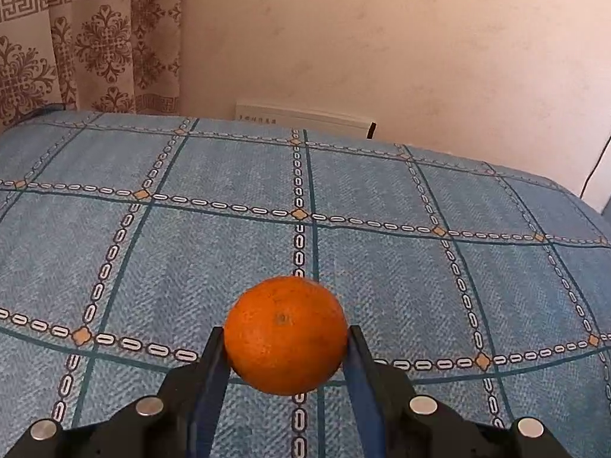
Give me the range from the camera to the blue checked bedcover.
22.3cm
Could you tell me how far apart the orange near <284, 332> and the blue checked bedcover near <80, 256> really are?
18.5cm
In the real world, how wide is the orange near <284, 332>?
3.9cm
